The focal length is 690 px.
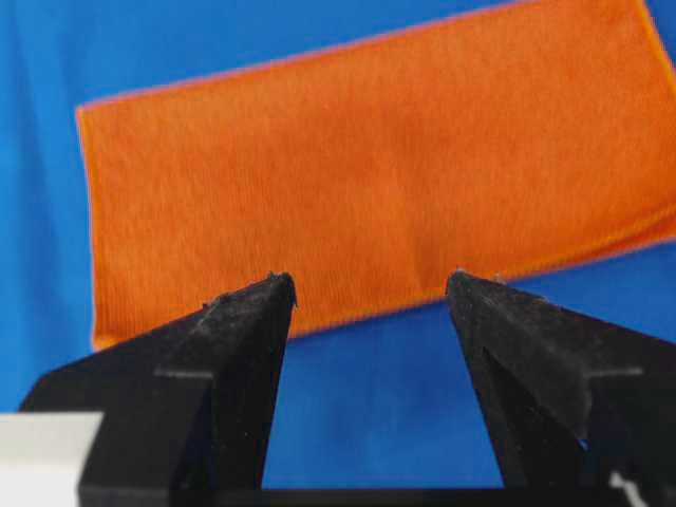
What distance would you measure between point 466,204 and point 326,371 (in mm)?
97

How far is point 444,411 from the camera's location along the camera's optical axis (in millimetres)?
278

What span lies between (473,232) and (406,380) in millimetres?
72

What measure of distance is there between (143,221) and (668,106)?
0.822ft

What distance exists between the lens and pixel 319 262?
0.299 m

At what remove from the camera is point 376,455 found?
0.274 metres

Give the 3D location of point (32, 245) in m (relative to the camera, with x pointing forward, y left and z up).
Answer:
(0.319, 0.140, 0.008)

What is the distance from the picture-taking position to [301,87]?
0.335m

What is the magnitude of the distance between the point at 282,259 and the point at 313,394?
6.0cm

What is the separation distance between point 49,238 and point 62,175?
0.106 ft

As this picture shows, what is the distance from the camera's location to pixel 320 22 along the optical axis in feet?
1.155

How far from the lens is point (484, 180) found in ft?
1.025

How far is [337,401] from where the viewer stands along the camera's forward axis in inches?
11.17

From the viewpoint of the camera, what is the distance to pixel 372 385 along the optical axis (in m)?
0.285

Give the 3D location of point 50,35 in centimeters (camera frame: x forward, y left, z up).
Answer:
(36.2, 15.0, 12.1)

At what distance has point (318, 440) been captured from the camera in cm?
27.9

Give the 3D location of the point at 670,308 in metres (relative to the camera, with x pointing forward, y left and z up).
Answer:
(0.288, -0.141, -0.019)

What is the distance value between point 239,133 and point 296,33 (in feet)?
0.215
